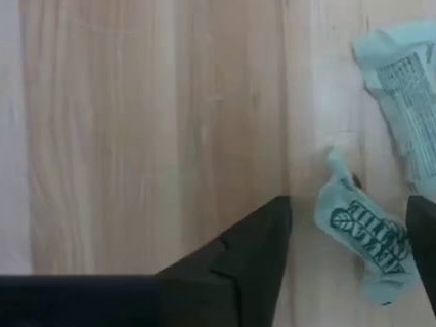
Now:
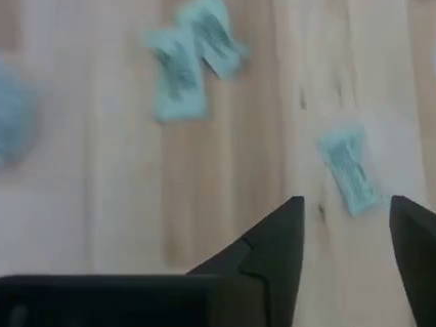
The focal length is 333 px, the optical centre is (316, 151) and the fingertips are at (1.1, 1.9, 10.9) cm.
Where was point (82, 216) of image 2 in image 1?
out of view
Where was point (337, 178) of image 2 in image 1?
[392, 123]
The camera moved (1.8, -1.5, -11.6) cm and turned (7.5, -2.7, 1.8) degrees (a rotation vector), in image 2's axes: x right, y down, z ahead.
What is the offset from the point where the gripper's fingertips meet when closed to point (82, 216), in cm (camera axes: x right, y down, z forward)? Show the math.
In image 1: out of view, so can't triangulate
Estimated depth: about 21.5 cm
Right of the camera: about -15.3 cm
Down from the camera: about 4.2 cm
Offset = (right, down, depth) - fingertips = (-15.3, 4.2, 21.5) - (1.1, 1.9, 10.9) = (-16.4, 2.3, 10.6) cm
Would closing now pinch that exact spot? no
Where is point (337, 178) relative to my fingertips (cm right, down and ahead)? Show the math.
In image 1: (392, 123)
Lens distortion: small
Without the rotation = (392, 123) rotated by (-7.5, 2.7, -1.8) degrees = (408, 164)
Parallax in x = 408 - 337 = 71 px
Pixels from centre = 408 - 316 = 92 px
Depth = (focal length * move right - pixels from centre * move ahead) / parallax = (333 * 1.8 - 92 * (-11.6)) / 71 = (599.4 - (-1067.2)) / 71 = 1666.6 / 71 = 23.5 cm
Right of the camera = (x - centre x) * depth / focal length = (337 - 316) * 23.5 / 333 = 1.5 cm
Down from the camera = (y - centre y) * depth / focal length = (178 - 151) * 23.5 / 333 = 1.9 cm
Offset = (right, down, depth) - fingertips = (1.5, 1.9, 23.5) - (1.1, 1.9, 10.9) = (0.4, 0.0, 12.6) cm
Would closing now pinch that exact spot? no
